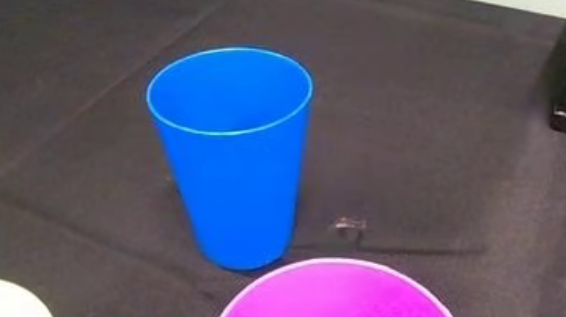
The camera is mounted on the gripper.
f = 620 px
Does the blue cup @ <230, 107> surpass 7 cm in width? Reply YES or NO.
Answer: NO
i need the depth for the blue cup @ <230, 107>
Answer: 27.9 cm
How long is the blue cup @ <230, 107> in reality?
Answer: 9.2 cm
